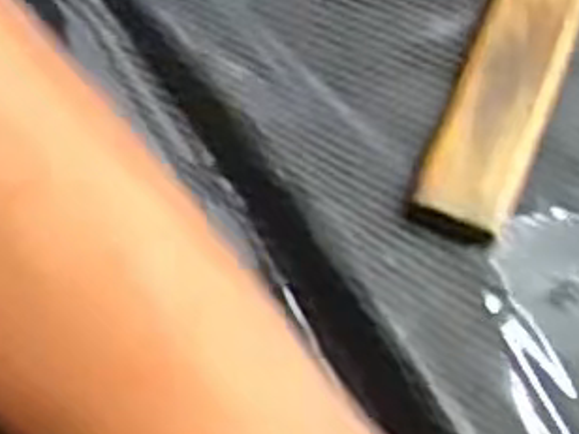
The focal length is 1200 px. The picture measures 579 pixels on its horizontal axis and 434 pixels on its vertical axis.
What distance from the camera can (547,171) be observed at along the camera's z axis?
506 mm

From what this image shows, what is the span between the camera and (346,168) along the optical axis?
1.609ft

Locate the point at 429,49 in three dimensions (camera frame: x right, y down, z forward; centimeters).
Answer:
(6.0, -7.3, 53.8)

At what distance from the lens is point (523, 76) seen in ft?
1.681

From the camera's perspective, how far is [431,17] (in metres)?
0.551

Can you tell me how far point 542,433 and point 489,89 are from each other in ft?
0.491

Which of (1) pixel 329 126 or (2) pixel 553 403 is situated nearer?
(2) pixel 553 403

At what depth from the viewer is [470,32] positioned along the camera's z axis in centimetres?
54.4

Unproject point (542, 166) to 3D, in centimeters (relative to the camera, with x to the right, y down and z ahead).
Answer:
(10.3, -2.0, 50.7)

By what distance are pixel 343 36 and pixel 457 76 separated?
56 millimetres

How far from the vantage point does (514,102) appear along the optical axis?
0.504 m

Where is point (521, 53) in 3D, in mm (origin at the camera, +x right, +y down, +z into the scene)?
(97, -68, 521)

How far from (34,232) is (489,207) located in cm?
27.8

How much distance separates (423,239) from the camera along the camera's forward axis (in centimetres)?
47.4

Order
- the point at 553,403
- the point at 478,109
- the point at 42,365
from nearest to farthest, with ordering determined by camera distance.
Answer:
the point at 42,365 → the point at 553,403 → the point at 478,109

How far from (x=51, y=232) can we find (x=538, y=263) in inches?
11.00

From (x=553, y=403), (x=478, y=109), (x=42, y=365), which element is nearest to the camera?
(x=42, y=365)

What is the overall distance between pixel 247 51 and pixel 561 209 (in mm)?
149

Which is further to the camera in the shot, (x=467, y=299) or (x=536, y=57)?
(x=536, y=57)

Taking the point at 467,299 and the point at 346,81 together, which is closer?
the point at 467,299

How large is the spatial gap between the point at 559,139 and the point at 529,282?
7.7 centimetres

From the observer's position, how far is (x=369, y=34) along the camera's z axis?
21.33 inches

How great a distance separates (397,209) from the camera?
1.571ft
